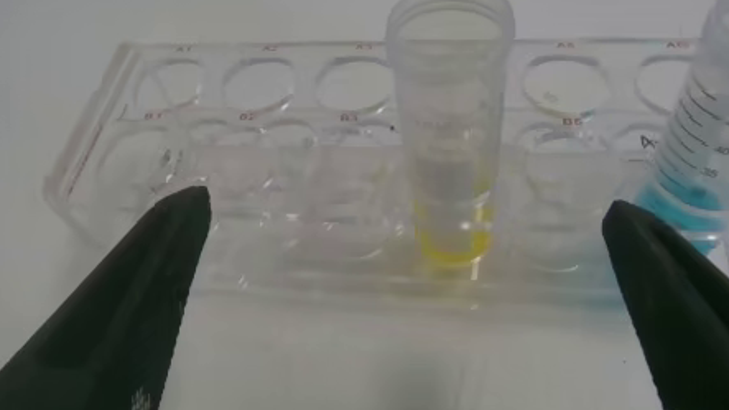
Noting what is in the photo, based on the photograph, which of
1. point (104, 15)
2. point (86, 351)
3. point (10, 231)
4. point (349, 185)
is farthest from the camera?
point (104, 15)

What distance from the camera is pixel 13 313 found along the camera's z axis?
24.4 cm

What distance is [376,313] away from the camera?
0.735ft

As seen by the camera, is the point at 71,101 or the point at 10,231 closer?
the point at 10,231

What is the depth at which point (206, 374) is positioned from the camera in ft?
0.711

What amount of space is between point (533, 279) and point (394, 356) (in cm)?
6.6

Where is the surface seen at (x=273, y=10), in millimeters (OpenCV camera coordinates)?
(-59, -126, 353)

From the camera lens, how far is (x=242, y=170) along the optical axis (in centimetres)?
27.0

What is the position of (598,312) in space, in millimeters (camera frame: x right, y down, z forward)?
(94, 43, 213)

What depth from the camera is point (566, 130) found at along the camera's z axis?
260 millimetres

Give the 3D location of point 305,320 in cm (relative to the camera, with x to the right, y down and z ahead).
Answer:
(-2.5, 4.9, 22.6)

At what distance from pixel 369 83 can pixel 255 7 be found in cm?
11.4

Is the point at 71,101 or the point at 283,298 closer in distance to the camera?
the point at 283,298

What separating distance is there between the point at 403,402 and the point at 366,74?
0.180 metres

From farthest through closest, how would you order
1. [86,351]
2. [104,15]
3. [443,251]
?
[104,15], [443,251], [86,351]

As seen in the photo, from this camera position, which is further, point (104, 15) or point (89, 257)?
point (104, 15)

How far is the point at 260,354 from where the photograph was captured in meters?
0.219

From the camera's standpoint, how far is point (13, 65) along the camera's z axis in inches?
13.96

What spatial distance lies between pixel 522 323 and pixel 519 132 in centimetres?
9.6

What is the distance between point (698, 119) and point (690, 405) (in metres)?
0.087

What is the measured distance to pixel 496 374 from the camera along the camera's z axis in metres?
0.204

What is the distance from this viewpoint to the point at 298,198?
248 mm

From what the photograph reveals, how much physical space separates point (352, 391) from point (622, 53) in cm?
22.9
